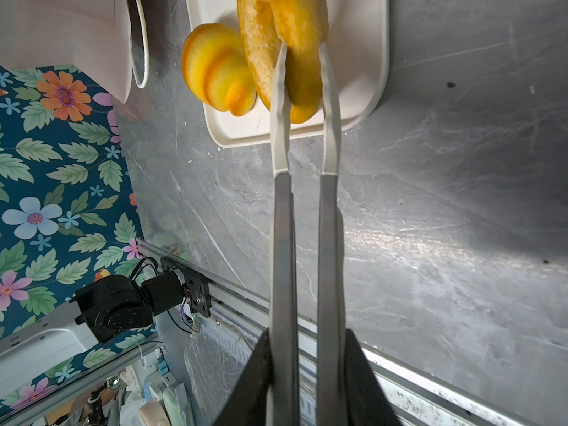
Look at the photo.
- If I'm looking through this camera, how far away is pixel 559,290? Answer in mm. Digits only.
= 111
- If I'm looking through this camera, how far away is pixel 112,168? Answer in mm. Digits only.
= 690
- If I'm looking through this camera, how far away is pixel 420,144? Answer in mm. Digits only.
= 143
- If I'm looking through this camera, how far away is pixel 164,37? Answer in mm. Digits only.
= 349
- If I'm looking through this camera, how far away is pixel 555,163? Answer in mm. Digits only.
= 102
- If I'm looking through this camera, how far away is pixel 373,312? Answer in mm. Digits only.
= 197
